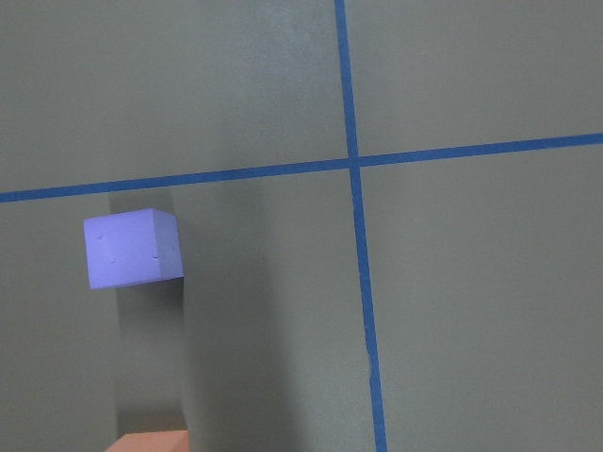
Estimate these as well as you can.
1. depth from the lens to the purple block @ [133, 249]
36.0 centimetres
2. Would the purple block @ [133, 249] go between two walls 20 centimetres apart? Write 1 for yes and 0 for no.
1
